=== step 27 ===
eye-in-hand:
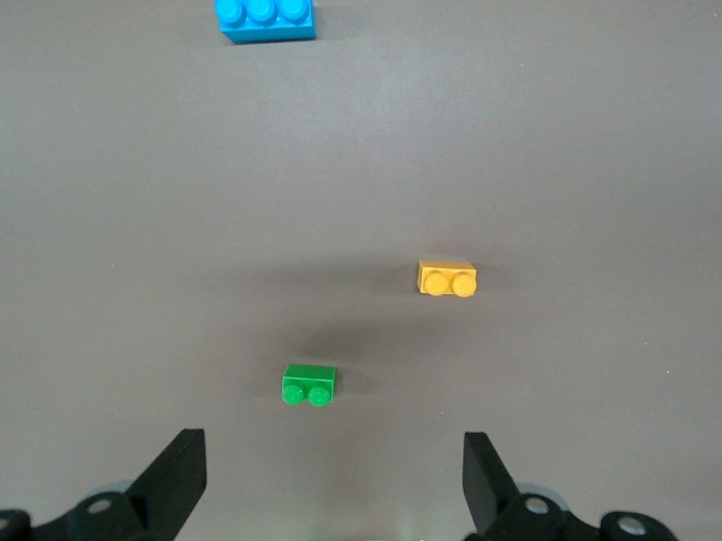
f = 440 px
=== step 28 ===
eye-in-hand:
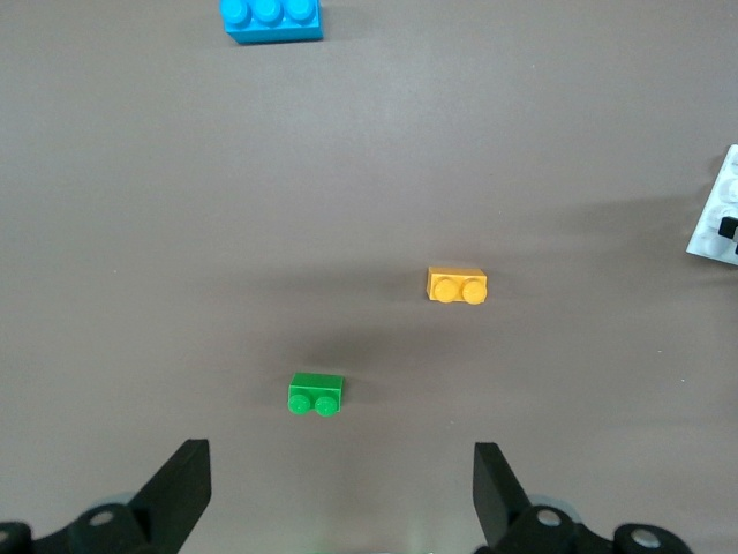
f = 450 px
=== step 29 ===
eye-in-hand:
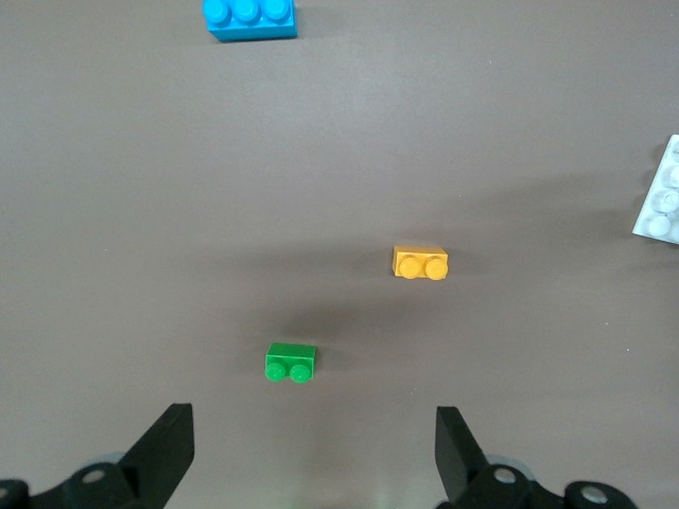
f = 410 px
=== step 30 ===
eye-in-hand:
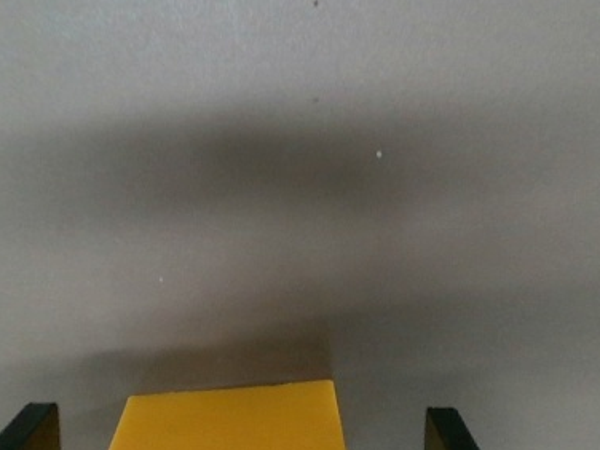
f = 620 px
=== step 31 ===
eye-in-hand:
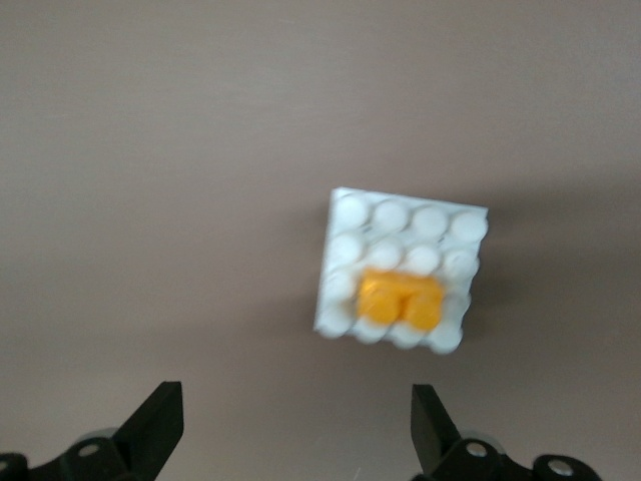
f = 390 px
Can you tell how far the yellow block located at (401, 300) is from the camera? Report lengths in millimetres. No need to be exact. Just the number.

296

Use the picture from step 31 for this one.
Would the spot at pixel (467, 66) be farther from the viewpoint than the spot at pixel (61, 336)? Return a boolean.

False

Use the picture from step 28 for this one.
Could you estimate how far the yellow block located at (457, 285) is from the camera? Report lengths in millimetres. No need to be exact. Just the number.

494

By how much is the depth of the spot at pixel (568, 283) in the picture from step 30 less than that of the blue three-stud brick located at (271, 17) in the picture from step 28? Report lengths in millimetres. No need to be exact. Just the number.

241

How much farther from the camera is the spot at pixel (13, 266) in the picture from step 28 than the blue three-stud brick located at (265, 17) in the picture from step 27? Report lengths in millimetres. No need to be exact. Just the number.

105

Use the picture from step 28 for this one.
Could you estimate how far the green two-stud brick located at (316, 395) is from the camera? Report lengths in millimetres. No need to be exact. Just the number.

531

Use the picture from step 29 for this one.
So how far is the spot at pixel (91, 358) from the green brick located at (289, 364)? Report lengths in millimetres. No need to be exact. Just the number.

285

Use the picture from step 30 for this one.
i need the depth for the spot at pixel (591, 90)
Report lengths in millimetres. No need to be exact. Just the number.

169

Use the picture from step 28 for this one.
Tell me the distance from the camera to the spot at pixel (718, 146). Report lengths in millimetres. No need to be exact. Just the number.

499

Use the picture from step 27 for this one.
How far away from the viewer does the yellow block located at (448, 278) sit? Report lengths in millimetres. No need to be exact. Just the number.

492

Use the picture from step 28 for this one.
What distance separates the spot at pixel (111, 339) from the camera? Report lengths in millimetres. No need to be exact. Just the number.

554

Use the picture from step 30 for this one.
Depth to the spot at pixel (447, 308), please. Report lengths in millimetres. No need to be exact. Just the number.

184

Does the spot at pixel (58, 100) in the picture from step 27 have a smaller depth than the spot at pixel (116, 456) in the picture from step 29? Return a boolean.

True

